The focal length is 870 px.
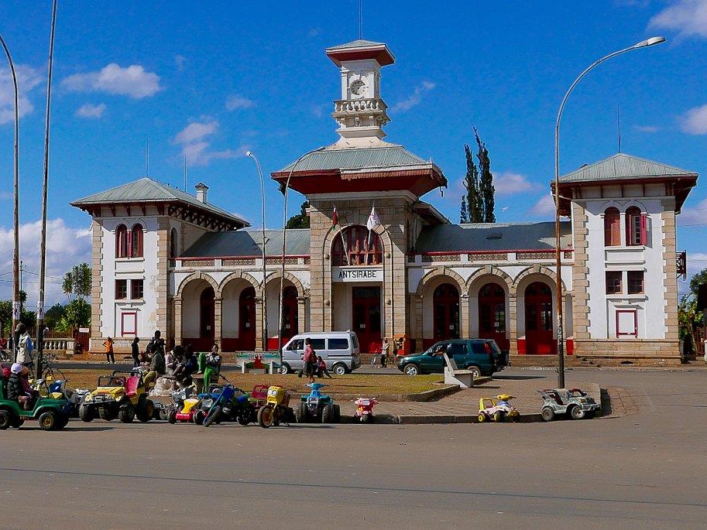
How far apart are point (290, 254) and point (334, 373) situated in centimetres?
1724

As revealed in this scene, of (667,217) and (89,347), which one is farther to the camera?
(89,347)

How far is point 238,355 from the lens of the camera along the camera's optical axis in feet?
117

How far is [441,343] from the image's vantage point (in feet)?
116

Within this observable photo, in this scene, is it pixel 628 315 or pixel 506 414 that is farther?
pixel 628 315

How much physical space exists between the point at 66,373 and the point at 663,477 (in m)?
25.8

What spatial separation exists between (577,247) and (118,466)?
1527 inches

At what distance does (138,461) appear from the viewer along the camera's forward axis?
1119 cm

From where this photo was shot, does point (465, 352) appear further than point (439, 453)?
Yes

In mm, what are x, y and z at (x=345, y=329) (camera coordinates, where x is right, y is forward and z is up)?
(-449, 50218, -3716)

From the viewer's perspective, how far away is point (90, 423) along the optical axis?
56.2 feet

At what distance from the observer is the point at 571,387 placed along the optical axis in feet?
89.5

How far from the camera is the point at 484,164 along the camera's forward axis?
67845 millimetres

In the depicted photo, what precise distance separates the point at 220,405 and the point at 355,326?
33.8 m

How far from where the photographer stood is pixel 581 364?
44364mm

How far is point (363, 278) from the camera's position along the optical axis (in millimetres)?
49295

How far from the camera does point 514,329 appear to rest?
4704 cm

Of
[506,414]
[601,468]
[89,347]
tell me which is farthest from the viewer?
[89,347]

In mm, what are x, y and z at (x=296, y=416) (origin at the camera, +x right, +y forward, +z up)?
(-1147, 17610, -3080)

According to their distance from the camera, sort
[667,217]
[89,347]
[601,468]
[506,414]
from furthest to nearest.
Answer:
[89,347] > [667,217] > [506,414] > [601,468]

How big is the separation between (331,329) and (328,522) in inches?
1650

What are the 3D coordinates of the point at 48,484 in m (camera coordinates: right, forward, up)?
(-3.30, 9.35, -2.38)

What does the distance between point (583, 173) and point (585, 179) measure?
2.97ft
